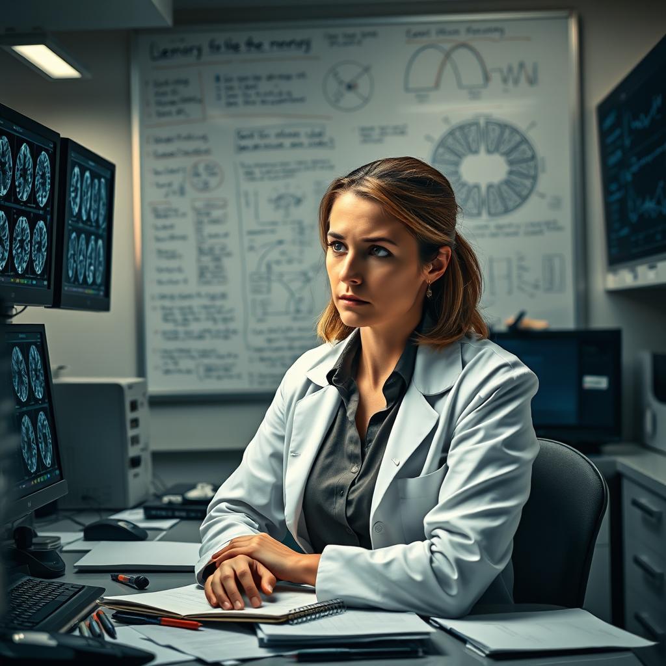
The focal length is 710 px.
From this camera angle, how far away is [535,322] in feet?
9.18

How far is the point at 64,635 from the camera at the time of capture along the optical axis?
32.0 inches

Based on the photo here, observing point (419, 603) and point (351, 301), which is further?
point (351, 301)

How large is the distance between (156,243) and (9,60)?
0.93 metres

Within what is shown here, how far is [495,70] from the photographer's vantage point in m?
2.89

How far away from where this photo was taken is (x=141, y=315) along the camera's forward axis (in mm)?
2926

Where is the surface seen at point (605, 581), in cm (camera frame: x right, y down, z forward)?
(97, 89, 254)

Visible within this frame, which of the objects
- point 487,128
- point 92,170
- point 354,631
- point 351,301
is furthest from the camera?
point 487,128

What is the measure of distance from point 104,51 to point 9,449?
2.72 m

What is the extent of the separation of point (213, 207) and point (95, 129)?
591mm

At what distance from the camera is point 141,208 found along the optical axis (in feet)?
9.59

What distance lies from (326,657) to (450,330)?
71cm

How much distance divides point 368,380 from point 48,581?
2.33 ft

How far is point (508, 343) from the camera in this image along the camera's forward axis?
8.79 ft

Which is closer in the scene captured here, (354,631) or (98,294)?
(354,631)

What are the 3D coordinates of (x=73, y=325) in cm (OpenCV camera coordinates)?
(-108, -3, 295)

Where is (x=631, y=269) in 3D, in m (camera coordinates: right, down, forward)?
(1.09, -0.23, 2.60)

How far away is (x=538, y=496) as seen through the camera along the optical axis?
1.36m

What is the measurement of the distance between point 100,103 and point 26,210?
5.54ft

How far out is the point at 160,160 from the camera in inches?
115

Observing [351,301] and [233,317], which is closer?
[351,301]

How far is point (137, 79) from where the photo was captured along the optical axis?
2.92 metres

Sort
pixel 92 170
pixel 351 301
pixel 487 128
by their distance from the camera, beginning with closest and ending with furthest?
1. pixel 351 301
2. pixel 92 170
3. pixel 487 128
